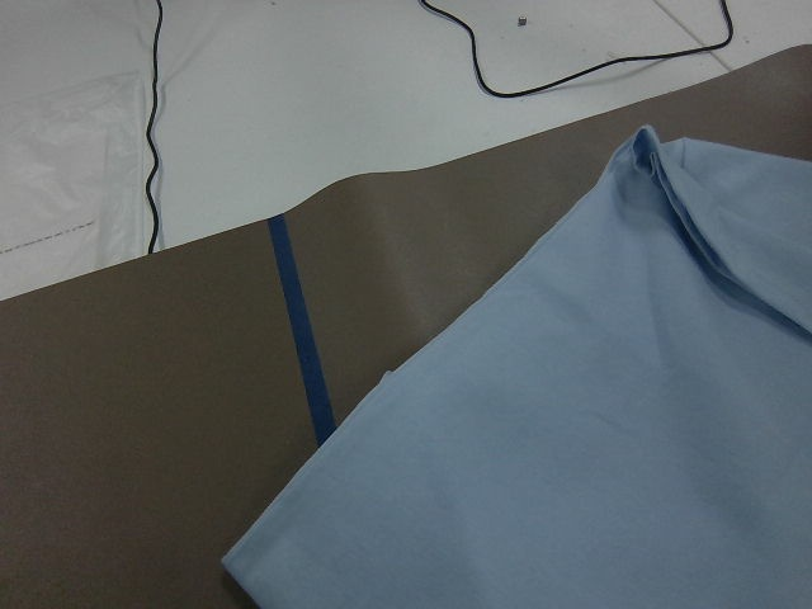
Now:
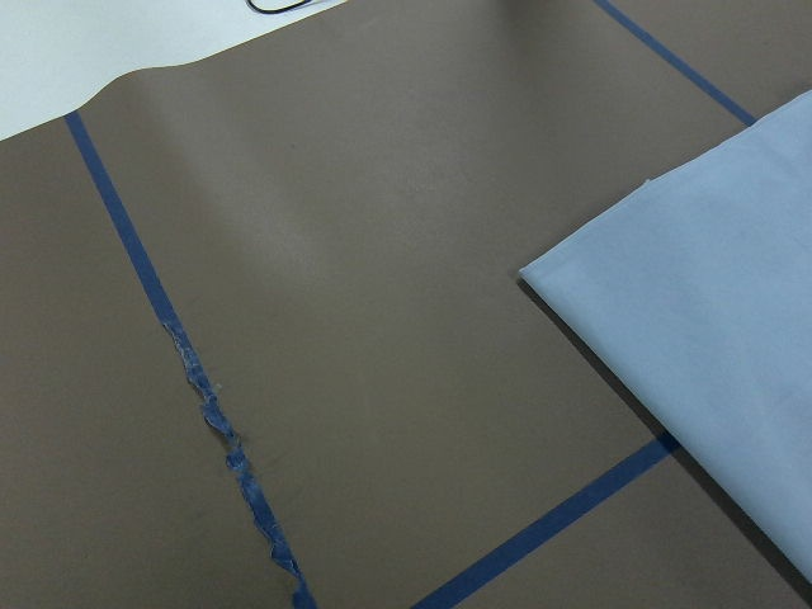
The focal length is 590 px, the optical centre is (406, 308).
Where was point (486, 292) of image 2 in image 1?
out of view
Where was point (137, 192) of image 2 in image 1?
[339, 337]
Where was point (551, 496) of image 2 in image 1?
out of view
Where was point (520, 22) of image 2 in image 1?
out of view
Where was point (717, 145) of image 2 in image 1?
out of view
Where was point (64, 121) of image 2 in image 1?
[267, 223]
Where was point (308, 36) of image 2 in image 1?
[578, 147]
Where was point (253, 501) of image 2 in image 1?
out of view
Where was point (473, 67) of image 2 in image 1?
out of view
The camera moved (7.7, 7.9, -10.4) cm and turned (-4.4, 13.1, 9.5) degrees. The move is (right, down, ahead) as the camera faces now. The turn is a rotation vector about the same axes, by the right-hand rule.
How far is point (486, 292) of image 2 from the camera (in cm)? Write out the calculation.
In image 1: out of view, so can't triangulate
Estimated depth ~ 34.6 cm
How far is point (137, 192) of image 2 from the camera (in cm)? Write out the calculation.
In image 1: (339, 337)
Lens distortion: small
Corrected for the turn = (339, 337) rotated by (4.4, -13.1, -9.5) degrees = (199, 315)
Shift in y = 315 - 192 = 123 px
Pixels from centre = 315 - 308 = 7 px
Depth = (focal length * move down - pixels from centre * move ahead) / shift = (590 * 7.9 - 7 * (-10.4)) / 123 = (4661 - (-72.8)) / 123 = 4733.8 / 123 = 38.5 cm
